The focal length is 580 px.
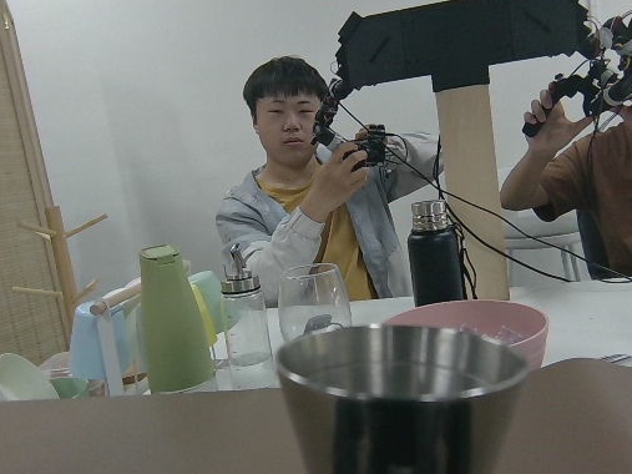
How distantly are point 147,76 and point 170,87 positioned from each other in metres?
0.11

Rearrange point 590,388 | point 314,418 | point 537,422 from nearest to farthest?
point 314,418 < point 537,422 < point 590,388

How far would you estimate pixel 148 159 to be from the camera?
2582mm

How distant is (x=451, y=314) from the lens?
74.6cm

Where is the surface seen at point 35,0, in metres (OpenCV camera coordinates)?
(-1.215, -1.025, 2.576)

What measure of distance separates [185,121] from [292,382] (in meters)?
2.45

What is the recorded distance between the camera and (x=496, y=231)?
1.05 m

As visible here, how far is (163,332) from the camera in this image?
2.012 ft

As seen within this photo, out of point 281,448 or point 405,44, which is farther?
point 405,44

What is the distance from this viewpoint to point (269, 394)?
0.53 metres

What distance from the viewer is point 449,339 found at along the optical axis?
0.869 ft

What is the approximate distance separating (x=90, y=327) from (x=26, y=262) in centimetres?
120.1

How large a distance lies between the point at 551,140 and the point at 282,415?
92.2cm

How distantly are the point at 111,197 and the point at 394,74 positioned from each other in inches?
75.12

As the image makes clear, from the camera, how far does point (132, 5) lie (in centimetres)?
249.2

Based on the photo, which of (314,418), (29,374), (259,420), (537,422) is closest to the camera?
(314,418)

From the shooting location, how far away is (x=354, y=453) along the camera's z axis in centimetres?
19.2

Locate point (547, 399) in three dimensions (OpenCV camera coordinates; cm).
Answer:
(17.4, 12.2, 42.7)

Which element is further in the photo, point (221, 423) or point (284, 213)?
point (284, 213)

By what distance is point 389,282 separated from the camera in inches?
57.11

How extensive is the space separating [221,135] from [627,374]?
2232mm

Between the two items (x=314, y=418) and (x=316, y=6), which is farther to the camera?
(x=316, y=6)

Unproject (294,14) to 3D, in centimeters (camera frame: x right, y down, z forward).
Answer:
(-8.5, -90.4, 237.5)
